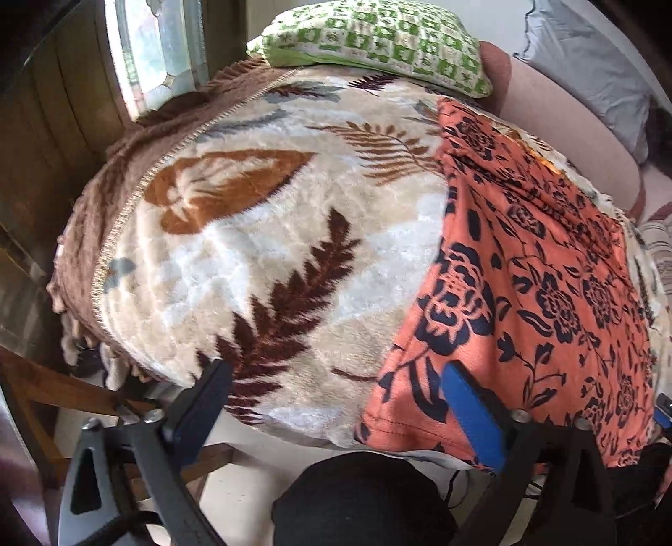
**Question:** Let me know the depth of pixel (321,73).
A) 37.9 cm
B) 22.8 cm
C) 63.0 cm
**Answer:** A)

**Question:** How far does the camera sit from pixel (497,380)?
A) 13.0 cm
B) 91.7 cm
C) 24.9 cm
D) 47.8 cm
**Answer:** A)

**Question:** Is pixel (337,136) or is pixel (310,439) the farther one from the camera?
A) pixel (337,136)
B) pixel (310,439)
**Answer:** A)

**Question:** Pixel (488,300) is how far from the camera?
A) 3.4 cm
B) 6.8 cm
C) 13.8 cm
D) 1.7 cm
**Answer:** C)

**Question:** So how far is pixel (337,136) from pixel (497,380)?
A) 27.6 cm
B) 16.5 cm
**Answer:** A)

